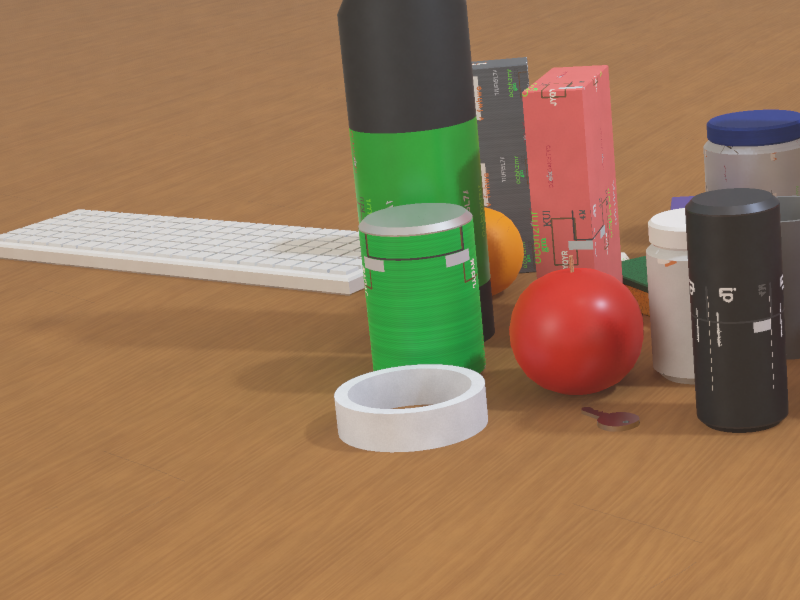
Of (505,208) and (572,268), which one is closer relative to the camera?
(572,268)

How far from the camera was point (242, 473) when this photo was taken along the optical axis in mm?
1073

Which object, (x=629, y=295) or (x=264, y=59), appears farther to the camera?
(x=264, y=59)

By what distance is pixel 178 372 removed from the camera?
4.197 feet

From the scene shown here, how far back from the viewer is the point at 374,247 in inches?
45.89

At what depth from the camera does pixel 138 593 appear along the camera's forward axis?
92.2cm

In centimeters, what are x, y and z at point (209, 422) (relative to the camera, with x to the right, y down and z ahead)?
(-12.1, 7.8, 116.8)

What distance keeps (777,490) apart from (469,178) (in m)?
0.36

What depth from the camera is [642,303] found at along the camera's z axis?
1.30 meters

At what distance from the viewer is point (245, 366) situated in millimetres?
1277

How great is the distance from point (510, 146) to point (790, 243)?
32.5 cm

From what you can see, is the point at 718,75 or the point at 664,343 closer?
the point at 664,343

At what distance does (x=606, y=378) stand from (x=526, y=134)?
18.4 cm

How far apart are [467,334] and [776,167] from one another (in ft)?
1.20

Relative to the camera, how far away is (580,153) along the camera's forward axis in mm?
1203

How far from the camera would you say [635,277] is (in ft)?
4.30

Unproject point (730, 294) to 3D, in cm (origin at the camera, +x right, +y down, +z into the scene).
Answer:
(18.5, -0.3, 103.2)
